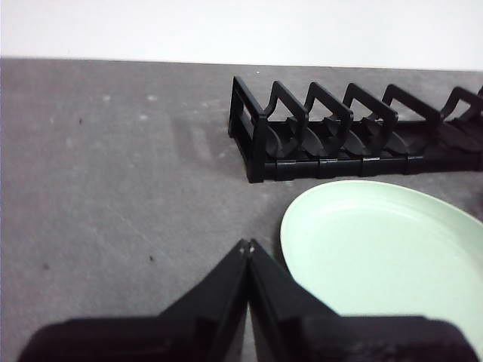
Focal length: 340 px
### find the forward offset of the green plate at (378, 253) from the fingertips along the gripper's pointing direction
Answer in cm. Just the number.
14.0

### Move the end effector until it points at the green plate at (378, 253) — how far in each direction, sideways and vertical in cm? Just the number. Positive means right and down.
(11.2, 9.0)

